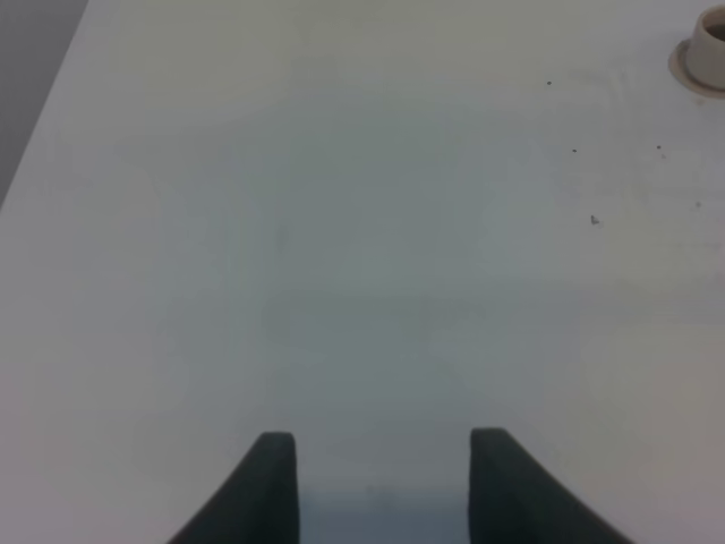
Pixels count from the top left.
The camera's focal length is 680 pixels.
please estimate depth for the surface at x=160, y=54
No need to be exact. Use a full sentence.

Measured from the camera, the surface at x=160, y=54 is 49 cm away.

What depth does the camera see the surface at x=572, y=272 at? No need to be exact. Use a full sentence.

Measured from the camera, the surface at x=572, y=272 is 37 cm away.

From the camera, how far is the surface at x=326, y=232? No need to be exact. Use a full sentence.

Along the camera's viewing axis, the surface at x=326, y=232 is 40 cm out.

What is the range offset of the surface at x=112, y=149 behind the surface at x=649, y=526? No need to be exact. Use a full sentence.

The offset in depth of the surface at x=112, y=149 relative to the surface at x=649, y=526 is 15 cm.

the depth at the surface at x=213, y=457? No need to be exact. Use a full sentence.

From the lens, the surface at x=213, y=457 is about 33 cm away.

what is distance of the surface at x=625, y=489 to the camera
No need to be exact. Use a full sentence.

In camera coordinates, the surface at x=625, y=489 has a depth of 31 cm.

Measure the straight-line distance from the surface at x=572, y=272 to the surface at x=112, y=149. No need to be exact. Use a full sentence.

The surface at x=572, y=272 and the surface at x=112, y=149 sit about 29 cm from each other.

